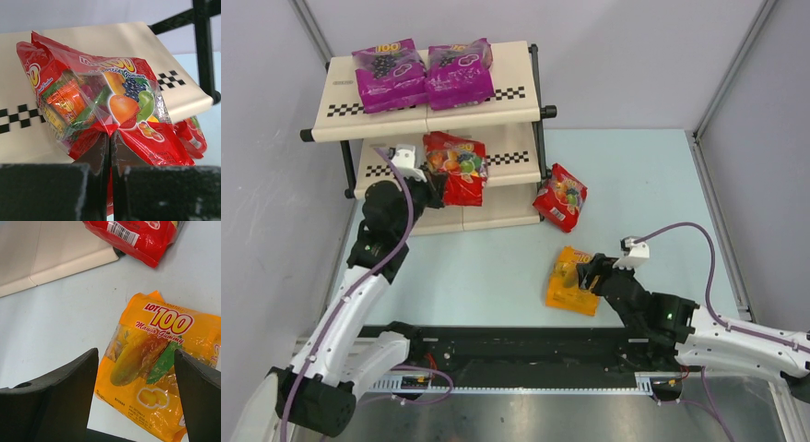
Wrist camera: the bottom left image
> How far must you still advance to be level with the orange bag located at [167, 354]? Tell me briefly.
Roughly 1.1 inches.
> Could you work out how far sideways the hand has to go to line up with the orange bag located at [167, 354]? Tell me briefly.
My estimate is 1.4 inches to the right.
